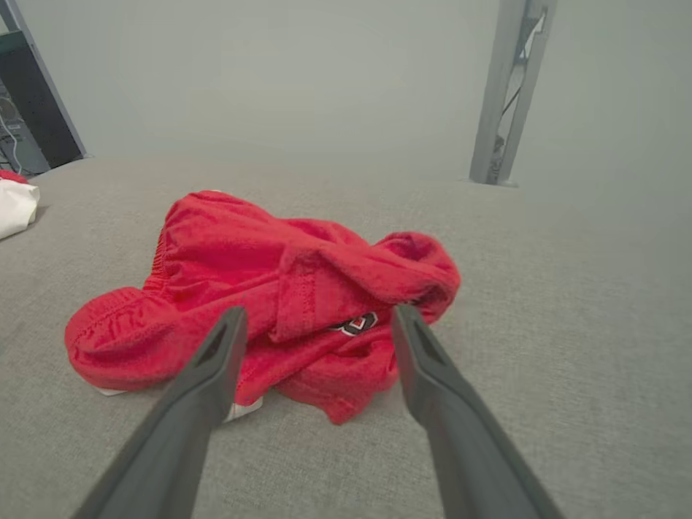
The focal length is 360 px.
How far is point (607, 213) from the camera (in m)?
0.33
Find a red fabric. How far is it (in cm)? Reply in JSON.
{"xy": [296, 269], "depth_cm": 18.0}
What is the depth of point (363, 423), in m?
0.19
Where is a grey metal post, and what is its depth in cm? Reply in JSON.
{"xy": [501, 151], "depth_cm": 63.9}
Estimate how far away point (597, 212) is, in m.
0.33
